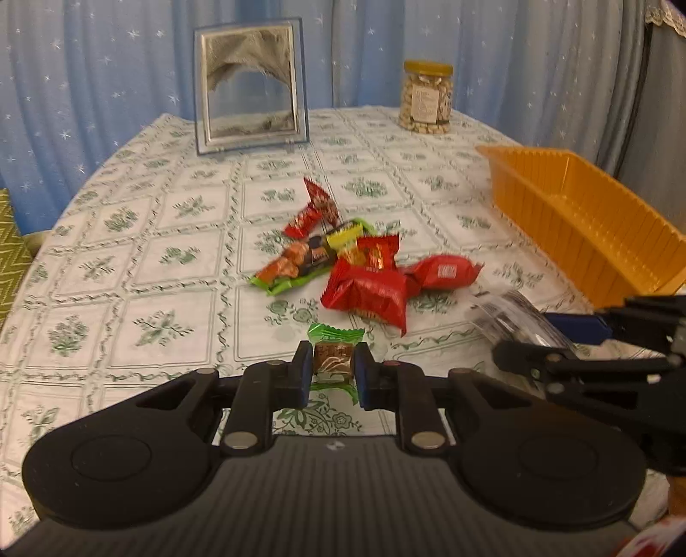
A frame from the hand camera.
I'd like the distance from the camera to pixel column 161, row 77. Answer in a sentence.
Seen from the camera, pixel column 161, row 77 lies at a depth of 578 mm.
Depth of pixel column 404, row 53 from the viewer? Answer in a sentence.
Pixel column 404, row 53 is at a depth of 672 mm.
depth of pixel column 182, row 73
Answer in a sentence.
The image puts pixel column 182, row 73 at a depth of 589 mm.
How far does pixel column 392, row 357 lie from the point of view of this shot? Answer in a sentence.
From the viewpoint of this photo, pixel column 392, row 357 is 198 mm away.
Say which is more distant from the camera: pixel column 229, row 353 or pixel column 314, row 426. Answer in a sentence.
Of the pair pixel column 229, row 353 and pixel column 314, row 426, the one farther out is pixel column 229, row 353.
